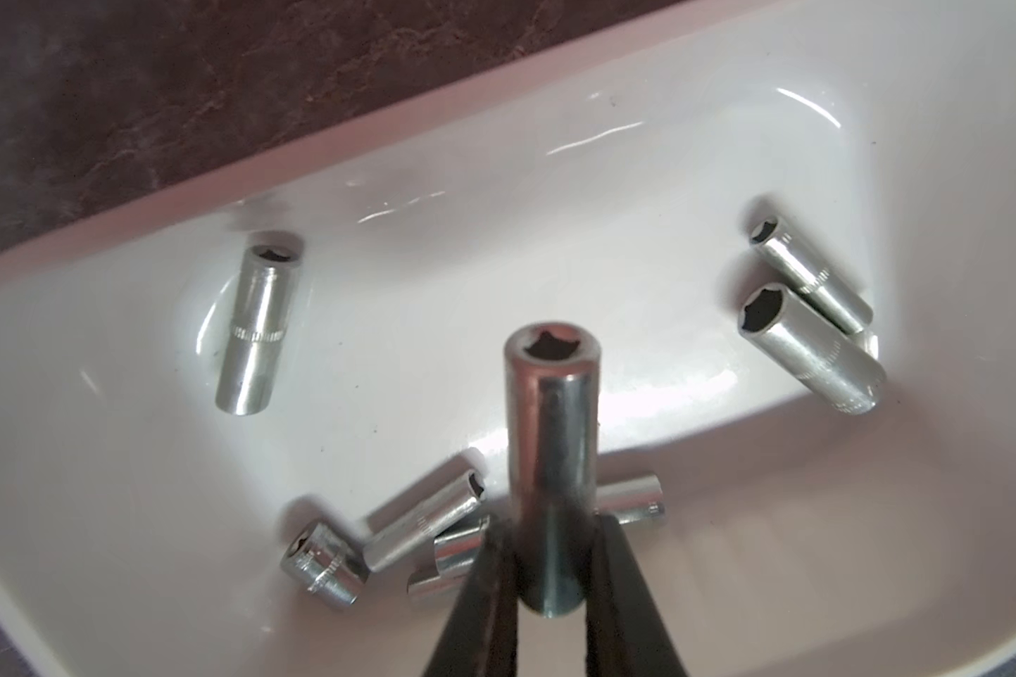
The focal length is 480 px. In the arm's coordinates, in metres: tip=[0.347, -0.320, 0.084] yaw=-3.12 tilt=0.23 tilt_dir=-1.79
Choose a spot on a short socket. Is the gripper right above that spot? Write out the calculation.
Short socket: pixel (320, 561)
Going straight down, the gripper lands at: (542, 380)
Error right in the image ≈ -0.078 m
Error up in the image ≈ -0.059 m
Image right, in the arm's axes = (cos(yaw), sin(yaw)) = (cos(-3.12), sin(-3.12)) = (-1.000, -0.022)
Image up, in the arm's axes = (-sin(yaw), cos(yaw)) = (0.022, -1.000)
Move = error right · image right + error up · image up = -0.078 · (-1.000, -0.022) + (-0.059) · (0.022, -1.000) = (0.077, 0.061) m
Target = tip + move = (0.347, -0.320) + (0.077, 0.061) = (0.424, -0.259) m
Length of the move = √(0.077² + 0.061²) = 0.098 m
Lined up (within 0.02 m)? 0.098 ≥ 0.02, so no
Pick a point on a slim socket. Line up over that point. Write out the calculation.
Slim socket: pixel (785, 326)
Going straight down, the gripper lands at: (542, 380)
Error right in the image ≈ 0.073 m
Error up in the image ≈ 0.022 m
Image right, in the arm's axes = (cos(yaw), sin(yaw)) = (cos(-3.12), sin(-3.12)) = (-1.000, -0.022)
Image up, in the arm's axes = (-sin(yaw), cos(yaw)) = (0.022, -1.000)
Move = error right · image right + error up · image up = 0.073 · (-1.000, -0.022) + 0.022 · (0.022, -1.000) = (-0.073, -0.024) m
Target = tip + move = (0.347, -0.320) + (-0.073, -0.024) = (0.274, -0.344) m
Length of the move = √((-0.073)² + (-0.024)²) = 0.077 m
Lined up already (within 0.02 m)? 0.077 ≥ 0.02, so no
